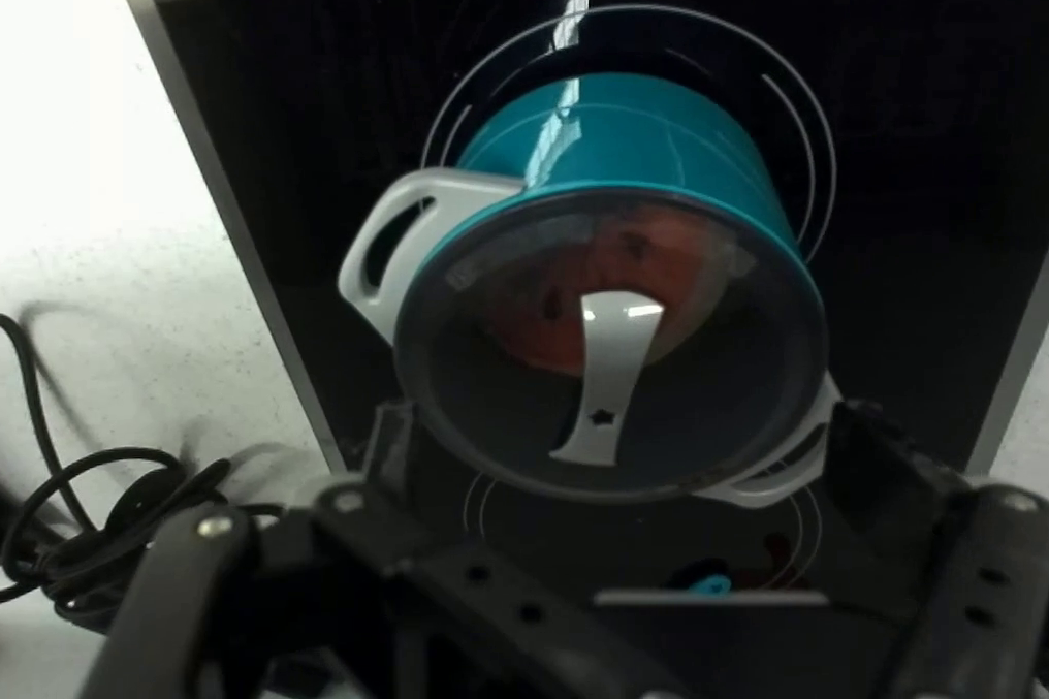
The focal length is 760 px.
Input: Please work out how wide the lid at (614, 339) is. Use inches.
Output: 4.3
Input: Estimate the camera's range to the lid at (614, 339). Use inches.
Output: 7.2
